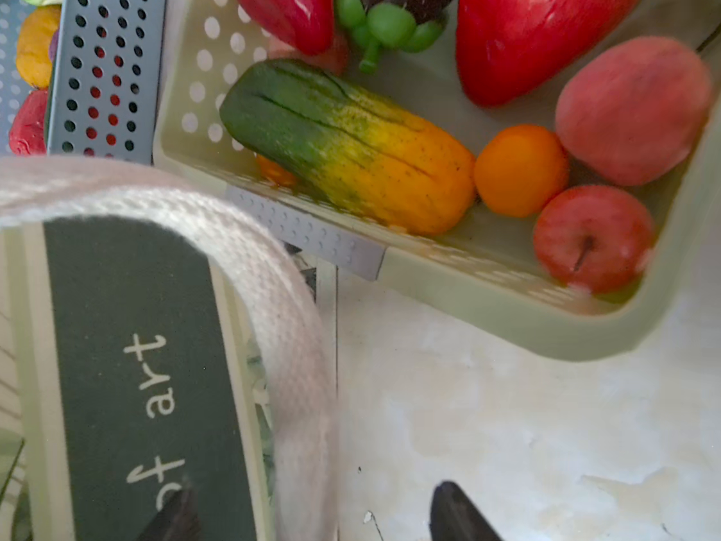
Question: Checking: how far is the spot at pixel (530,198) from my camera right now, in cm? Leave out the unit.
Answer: 16.3

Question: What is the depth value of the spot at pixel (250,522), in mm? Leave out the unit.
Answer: 161

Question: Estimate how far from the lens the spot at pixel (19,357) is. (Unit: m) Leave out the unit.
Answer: 0.124

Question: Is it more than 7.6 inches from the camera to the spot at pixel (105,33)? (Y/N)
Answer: Y

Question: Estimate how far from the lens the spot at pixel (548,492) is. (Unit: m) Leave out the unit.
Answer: 0.179

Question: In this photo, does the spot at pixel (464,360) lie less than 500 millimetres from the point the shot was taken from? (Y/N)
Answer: Y

